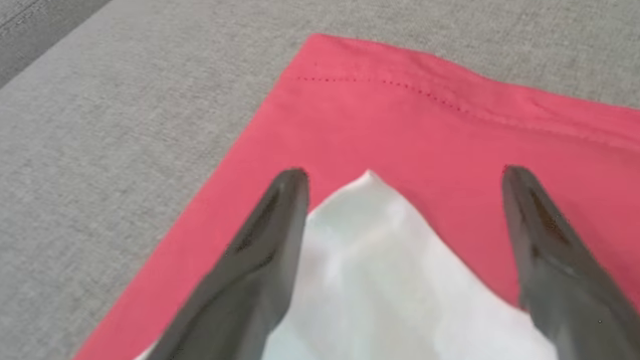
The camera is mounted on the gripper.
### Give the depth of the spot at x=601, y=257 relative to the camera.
3.7 inches

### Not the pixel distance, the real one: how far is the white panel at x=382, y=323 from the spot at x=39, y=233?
4.3 inches

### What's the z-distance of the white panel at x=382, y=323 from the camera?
3.9 inches

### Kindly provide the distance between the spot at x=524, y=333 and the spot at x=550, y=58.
3.6 inches

